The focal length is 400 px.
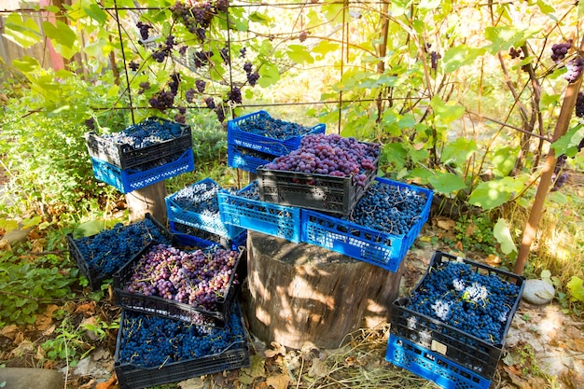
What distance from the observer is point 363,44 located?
13.5ft

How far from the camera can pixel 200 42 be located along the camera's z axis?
3527 millimetres

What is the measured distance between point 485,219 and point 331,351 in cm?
213

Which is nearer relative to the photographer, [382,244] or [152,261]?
[382,244]

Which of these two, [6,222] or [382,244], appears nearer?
[382,244]

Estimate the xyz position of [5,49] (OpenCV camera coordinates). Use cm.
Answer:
(-563, -284, 779)

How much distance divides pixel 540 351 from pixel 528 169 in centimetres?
186

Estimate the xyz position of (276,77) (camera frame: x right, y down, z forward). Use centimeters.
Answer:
(-14, -109, 372)

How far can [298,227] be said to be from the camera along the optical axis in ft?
8.20

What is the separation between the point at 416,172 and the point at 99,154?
2.64 meters

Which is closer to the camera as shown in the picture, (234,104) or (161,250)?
(161,250)

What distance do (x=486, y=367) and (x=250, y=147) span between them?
226 centimetres

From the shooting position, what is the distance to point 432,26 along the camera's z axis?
443 centimetres

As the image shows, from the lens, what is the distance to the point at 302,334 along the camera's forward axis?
9.04 feet

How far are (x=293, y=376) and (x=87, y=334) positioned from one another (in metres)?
1.51

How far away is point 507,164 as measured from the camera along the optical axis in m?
3.10

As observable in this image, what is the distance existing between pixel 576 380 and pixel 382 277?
1355 mm

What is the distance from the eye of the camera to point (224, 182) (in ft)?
15.9

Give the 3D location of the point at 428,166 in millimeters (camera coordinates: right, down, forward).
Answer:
(1476, -302, 4289)

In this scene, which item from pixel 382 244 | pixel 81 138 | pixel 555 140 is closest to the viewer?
pixel 382 244

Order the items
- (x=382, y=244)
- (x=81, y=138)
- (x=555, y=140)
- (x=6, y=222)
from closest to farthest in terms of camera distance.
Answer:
(x=382, y=244), (x=555, y=140), (x=6, y=222), (x=81, y=138)

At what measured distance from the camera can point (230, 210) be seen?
271cm

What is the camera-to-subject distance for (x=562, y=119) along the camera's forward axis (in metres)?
2.74
